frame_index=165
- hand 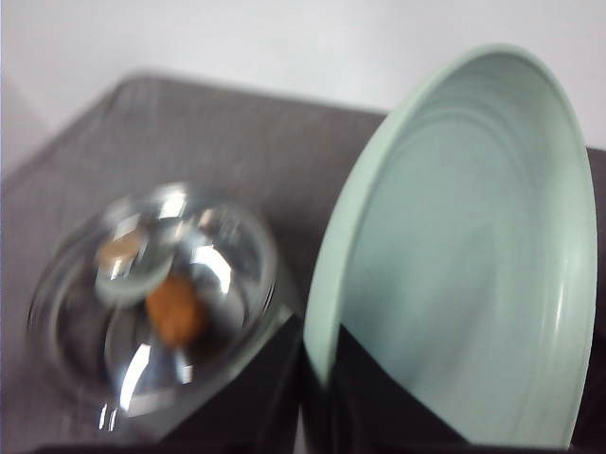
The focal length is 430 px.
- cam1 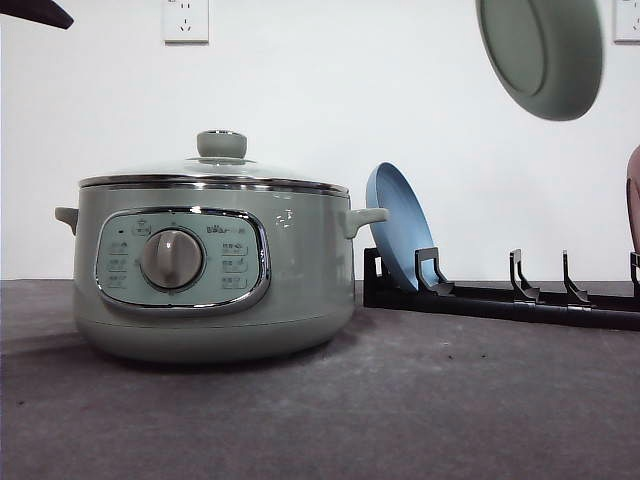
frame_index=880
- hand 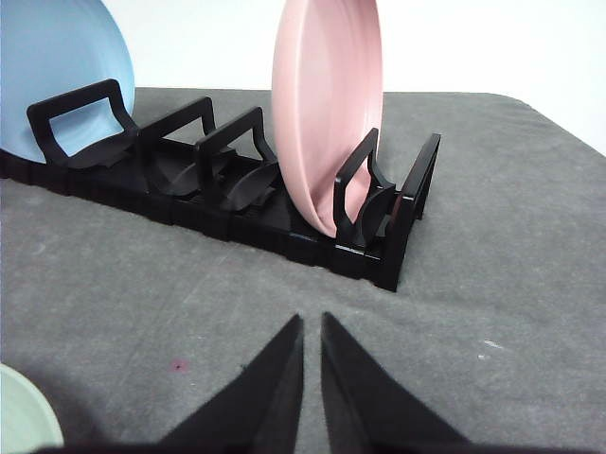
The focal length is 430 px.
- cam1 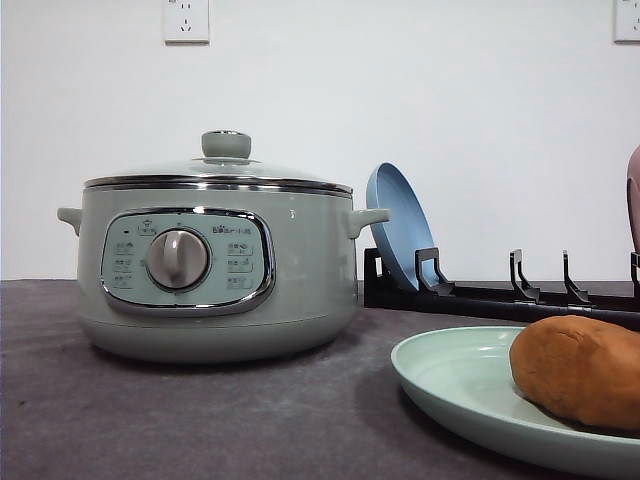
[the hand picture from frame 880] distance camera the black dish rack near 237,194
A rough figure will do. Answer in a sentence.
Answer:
The z-distance from the camera to the black dish rack near 237,194 is 37 cm.
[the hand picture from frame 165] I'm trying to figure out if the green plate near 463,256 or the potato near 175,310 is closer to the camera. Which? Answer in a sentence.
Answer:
The nearer to the camera, of the green plate near 463,256 and the potato near 175,310, is the green plate.
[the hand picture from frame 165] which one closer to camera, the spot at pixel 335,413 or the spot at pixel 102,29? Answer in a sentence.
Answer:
Of the two, the spot at pixel 335,413 and the spot at pixel 102,29, the one nearest the camera is the spot at pixel 335,413.
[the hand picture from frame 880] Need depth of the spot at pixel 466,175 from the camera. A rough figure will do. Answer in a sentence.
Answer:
Seen from the camera, the spot at pixel 466,175 lies at a depth of 47 cm.
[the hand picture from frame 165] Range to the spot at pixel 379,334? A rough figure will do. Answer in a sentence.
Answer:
In camera coordinates, the spot at pixel 379,334 has a depth of 15 cm.
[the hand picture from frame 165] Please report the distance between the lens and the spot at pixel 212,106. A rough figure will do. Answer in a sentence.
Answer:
The spot at pixel 212,106 has a depth from the camera of 82 cm.
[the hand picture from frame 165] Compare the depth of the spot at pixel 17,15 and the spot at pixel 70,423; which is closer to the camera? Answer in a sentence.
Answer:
Checking the spot at pixel 17,15 against the spot at pixel 70,423, the one with less depth is the spot at pixel 70,423.
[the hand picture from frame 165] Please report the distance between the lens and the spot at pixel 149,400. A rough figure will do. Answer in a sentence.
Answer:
The spot at pixel 149,400 is at a depth of 34 cm.
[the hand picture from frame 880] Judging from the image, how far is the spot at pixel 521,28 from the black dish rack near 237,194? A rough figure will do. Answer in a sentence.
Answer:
distance from the spot at pixel 521,28 to the black dish rack near 237,194 is roughly 54 cm
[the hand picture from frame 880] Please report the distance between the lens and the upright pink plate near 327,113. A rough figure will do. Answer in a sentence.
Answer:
The range from the camera to the upright pink plate near 327,113 is 35 cm.
